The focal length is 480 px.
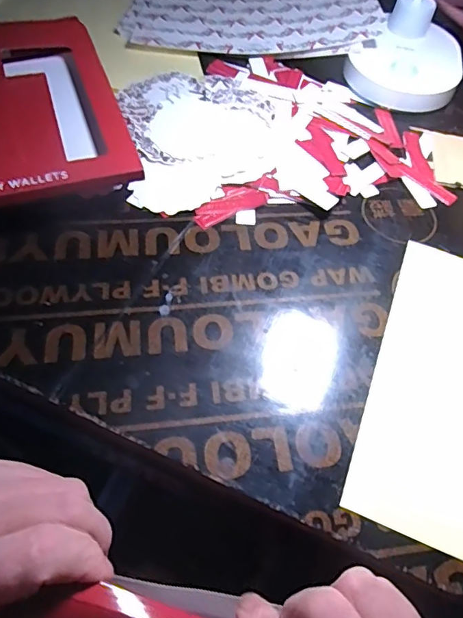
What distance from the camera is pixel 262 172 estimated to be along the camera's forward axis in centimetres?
40.1

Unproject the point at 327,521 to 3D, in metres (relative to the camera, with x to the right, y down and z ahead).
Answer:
(0.053, 0.116, 0.262)

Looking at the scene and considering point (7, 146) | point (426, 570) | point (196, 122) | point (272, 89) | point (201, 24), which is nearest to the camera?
point (426, 570)

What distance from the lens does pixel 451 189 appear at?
1.355ft

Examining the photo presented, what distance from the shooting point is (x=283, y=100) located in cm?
45.7

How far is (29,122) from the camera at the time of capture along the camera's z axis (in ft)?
1.21

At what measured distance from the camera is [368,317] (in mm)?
336

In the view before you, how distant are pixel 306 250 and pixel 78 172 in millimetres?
177

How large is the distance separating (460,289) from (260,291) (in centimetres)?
15.4

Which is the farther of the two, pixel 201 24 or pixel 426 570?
pixel 201 24

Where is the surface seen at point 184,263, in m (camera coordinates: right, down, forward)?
(-0.034, -0.034, 0.350)

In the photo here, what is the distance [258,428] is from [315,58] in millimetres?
398

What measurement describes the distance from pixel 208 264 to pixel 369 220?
0.14 m

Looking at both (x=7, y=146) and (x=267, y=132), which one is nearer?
(x=7, y=146)

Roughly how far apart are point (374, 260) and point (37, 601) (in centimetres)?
29.7

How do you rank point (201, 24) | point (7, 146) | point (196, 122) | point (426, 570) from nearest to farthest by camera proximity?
point (426, 570) < point (7, 146) < point (196, 122) < point (201, 24)

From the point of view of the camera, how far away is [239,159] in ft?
1.32

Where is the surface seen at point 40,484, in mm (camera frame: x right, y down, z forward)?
(-88, 81, 223)

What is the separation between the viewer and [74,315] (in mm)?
318

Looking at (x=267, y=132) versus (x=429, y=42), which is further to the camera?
(x=429, y=42)

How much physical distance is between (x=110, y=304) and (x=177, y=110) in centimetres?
20.4

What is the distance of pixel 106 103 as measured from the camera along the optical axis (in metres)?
0.38

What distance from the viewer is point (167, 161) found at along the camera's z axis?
397mm
